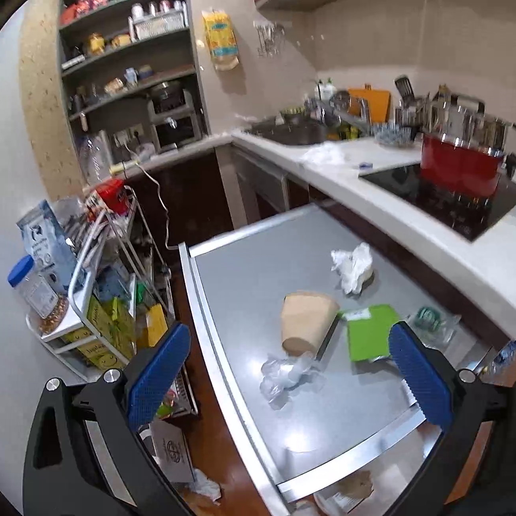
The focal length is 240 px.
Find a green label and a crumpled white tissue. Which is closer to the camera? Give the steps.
Green label: at (430, 318), depth ≈ 31.1 cm
Crumpled white tissue: at (352, 266), depth ≈ 42.1 cm
Depths: 31.1 < 42.1
Answer: green label
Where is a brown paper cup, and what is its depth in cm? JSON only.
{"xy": [309, 324], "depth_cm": 32.4}
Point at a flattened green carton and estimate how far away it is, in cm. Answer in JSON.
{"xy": [372, 332], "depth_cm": 30.9}
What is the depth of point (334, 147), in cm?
63.8
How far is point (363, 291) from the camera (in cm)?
41.6
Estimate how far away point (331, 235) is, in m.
0.554
